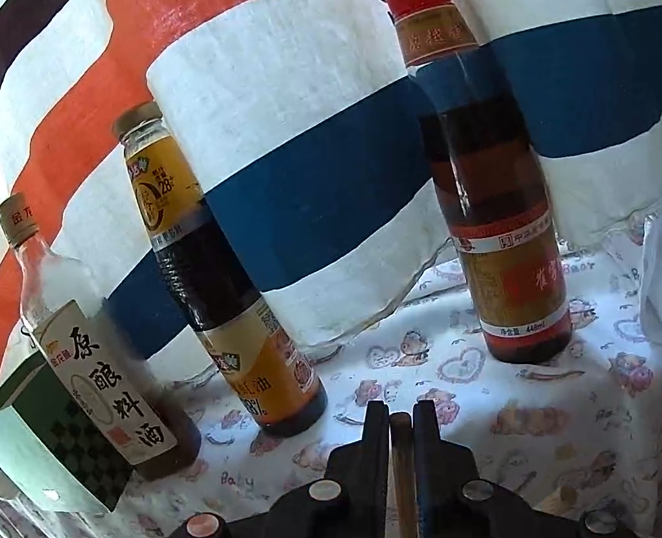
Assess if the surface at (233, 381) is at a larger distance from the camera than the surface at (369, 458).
yes
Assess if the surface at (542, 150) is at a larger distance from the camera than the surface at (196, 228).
no
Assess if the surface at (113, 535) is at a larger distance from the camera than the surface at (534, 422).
yes
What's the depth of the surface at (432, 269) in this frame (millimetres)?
323
